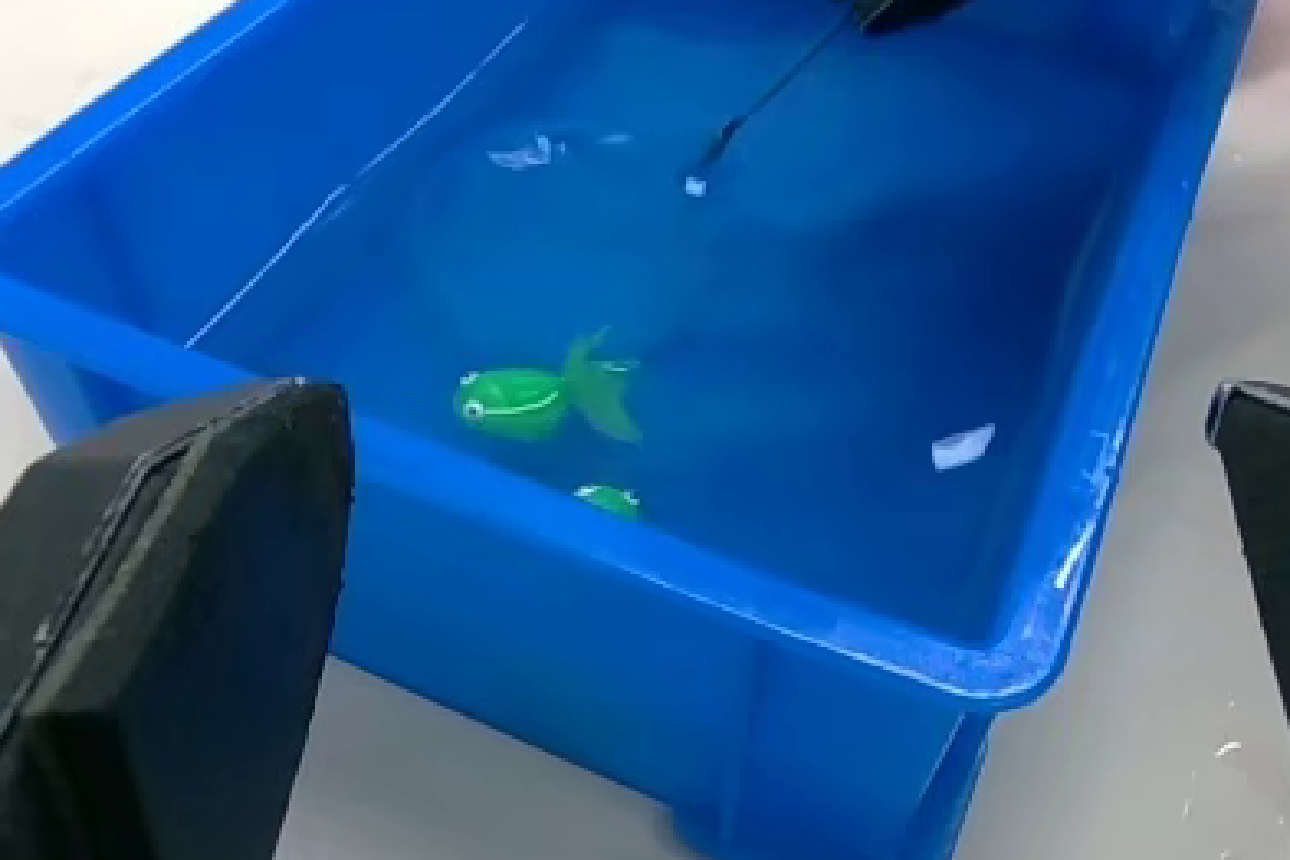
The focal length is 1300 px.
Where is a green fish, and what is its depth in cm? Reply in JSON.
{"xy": [510, 402], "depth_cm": 27.0}
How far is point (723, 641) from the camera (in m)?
0.187
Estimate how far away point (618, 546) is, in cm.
18.0
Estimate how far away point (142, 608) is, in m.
0.062
